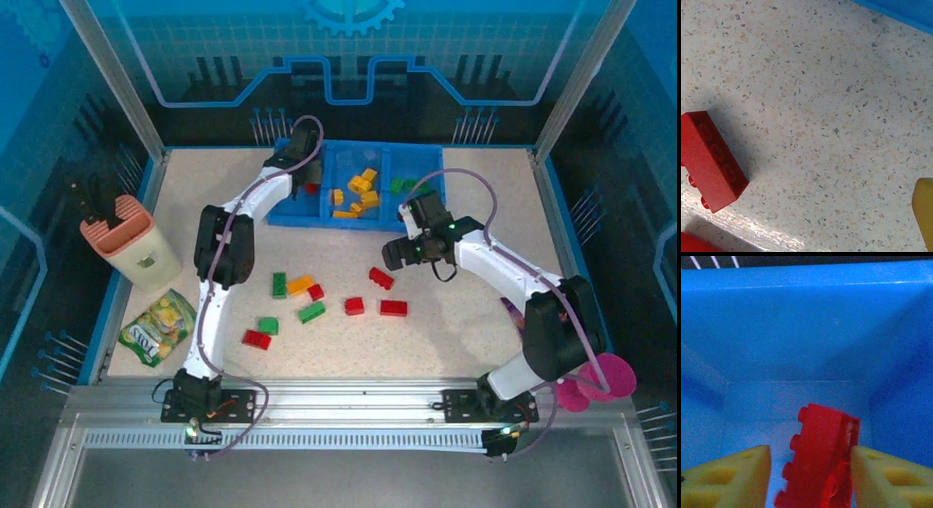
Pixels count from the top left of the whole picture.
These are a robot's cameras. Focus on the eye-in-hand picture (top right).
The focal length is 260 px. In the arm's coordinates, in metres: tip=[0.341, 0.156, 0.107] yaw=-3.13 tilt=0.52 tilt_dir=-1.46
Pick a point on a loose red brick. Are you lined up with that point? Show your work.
Loose red brick: at (705, 160)
Going straight down, the gripper lands at: (799, 151)
Gap right in the image ≈ -0.058 m
Gap up in the image ≈ -0.001 m
Image right, in the arm's axes = (cos(yaw), sin(yaw)) = (cos(-3.13), sin(-3.13)) = (-1.000, -0.012)
Image up, in the arm's axes = (-sin(yaw), cos(yaw)) = (0.012, -1.000)
Move = gap right · image right + gap up · image up = -0.058 · (-1.000, -0.012) + (-0.001) · (0.012, -1.000) = (0.058, 0.002) m
Target = tip + move = (0.341, 0.156) + (0.058, 0.002) = (0.399, 0.158) m
Distance to move = √(0.058² + 0.002²) = 0.058 m
Lined up (within 0.02 m)? 0.058 ≥ 0.02, so no
